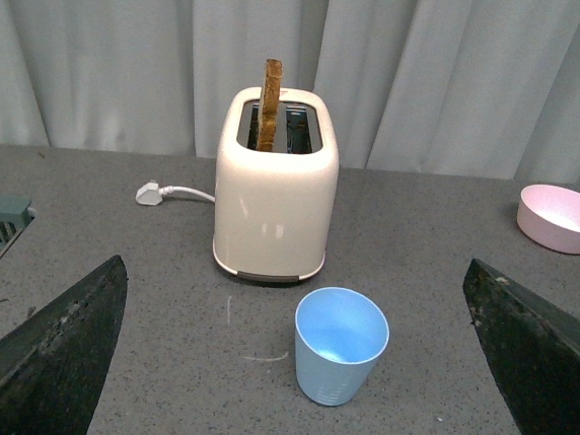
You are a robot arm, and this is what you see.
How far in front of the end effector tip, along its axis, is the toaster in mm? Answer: 275 millimetres.
